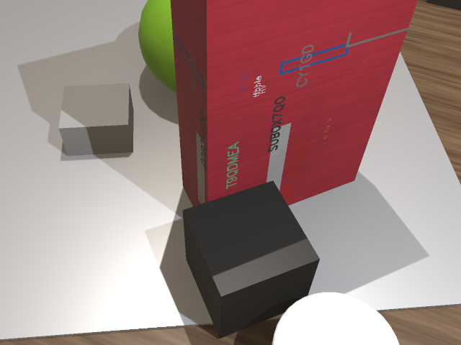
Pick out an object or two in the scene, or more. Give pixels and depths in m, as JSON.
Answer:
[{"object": "block", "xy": [97, 119], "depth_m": 0.282}]

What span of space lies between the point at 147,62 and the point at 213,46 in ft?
0.443

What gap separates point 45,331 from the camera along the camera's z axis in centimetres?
23.2

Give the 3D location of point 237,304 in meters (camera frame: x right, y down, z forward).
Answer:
(0.003, 0.053, 0.211)

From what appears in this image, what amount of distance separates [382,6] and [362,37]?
0.044 feet

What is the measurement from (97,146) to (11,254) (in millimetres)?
72

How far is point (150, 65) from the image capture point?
29.8cm

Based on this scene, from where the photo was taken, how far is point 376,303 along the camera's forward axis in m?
0.245

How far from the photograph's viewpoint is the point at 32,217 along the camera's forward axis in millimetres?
269

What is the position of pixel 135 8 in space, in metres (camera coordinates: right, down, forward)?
(-0.069, -0.119, 0.383)

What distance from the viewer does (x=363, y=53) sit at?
210mm

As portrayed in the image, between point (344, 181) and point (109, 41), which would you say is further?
point (109, 41)

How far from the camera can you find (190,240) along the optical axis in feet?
0.745

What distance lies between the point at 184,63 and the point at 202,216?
0.063 metres

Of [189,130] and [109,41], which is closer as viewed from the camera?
[189,130]

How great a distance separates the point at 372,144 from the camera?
0.307m

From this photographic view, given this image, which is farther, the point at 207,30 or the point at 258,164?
the point at 258,164

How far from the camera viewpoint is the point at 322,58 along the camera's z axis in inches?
7.94
